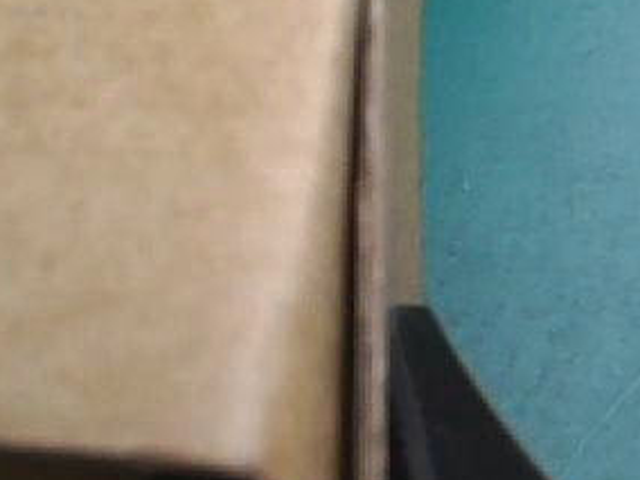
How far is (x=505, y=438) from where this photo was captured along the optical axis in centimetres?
9.6

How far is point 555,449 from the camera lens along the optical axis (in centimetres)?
25.6

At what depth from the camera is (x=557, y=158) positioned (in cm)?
29.1

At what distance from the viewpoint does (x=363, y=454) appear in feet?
0.29

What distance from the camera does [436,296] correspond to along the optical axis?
27.6 cm

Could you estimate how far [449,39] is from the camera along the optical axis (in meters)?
0.31

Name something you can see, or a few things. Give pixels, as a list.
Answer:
- board [1, 41]

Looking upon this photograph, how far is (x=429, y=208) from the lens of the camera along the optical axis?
28.7 centimetres

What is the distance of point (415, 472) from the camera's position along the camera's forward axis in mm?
88
